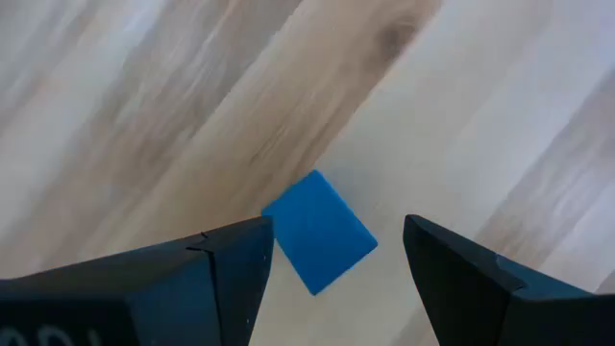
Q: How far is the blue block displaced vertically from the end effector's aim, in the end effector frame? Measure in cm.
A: Down 0.7 cm.
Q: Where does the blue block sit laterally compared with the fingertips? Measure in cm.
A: Left 0.5 cm.
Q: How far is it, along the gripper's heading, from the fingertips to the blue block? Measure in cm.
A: 0.5 cm.
